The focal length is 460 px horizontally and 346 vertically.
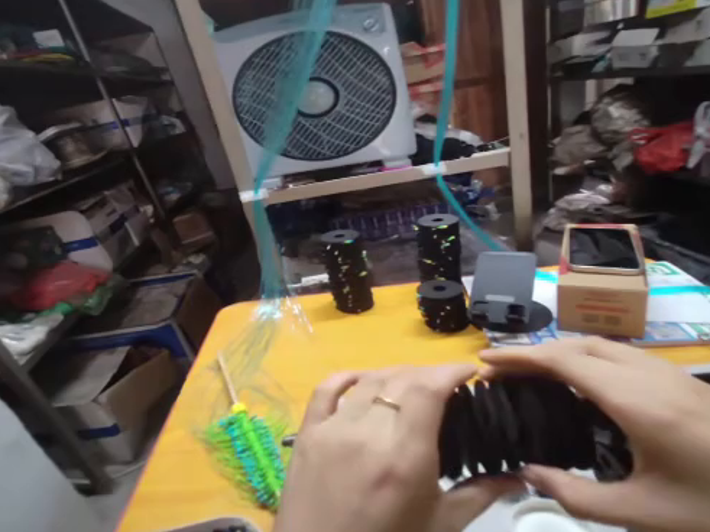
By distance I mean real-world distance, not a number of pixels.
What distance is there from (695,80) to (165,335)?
1775 millimetres

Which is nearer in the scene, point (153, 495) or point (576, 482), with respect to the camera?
point (576, 482)

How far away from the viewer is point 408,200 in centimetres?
103.5

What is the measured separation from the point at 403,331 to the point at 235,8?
0.717 m

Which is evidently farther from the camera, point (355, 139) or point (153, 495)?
point (355, 139)

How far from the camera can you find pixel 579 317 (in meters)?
0.574

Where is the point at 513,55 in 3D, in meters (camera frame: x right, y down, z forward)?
(0.223, -0.396, 0.643)

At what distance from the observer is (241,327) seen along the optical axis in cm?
68.3

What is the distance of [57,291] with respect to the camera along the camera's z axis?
1112 millimetres

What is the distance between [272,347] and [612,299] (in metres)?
0.402

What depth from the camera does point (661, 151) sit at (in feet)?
4.883

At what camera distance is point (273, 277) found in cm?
73.6

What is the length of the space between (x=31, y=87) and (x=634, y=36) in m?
2.322

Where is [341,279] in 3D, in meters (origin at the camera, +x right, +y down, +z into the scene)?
(-0.021, 0.023, 0.655)

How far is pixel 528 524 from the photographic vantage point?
356 millimetres

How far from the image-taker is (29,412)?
3.151 feet

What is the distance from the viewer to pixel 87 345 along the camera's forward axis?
52.76 inches

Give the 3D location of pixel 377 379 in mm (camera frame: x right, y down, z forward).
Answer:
(11, 79, 260)

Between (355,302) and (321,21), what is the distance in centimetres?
48.1

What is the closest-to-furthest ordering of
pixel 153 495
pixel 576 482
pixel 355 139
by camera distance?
pixel 576 482
pixel 153 495
pixel 355 139

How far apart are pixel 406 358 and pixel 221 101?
532 millimetres

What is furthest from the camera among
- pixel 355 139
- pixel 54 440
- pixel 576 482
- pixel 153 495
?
pixel 54 440
